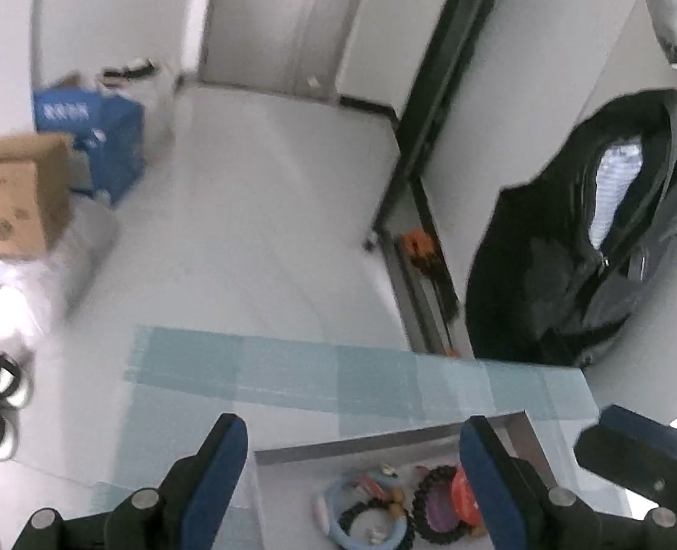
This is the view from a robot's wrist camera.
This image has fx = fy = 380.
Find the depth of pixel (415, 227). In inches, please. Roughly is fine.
Depth: 51 inches.
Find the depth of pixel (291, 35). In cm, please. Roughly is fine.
Looks like 189 centimeters.
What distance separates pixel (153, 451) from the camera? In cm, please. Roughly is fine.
Around 20 centimeters.
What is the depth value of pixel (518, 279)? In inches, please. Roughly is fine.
Its depth is about 17 inches.
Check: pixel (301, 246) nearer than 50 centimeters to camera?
No
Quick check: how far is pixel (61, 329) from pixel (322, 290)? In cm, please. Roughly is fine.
That's roughly 64 centimeters.
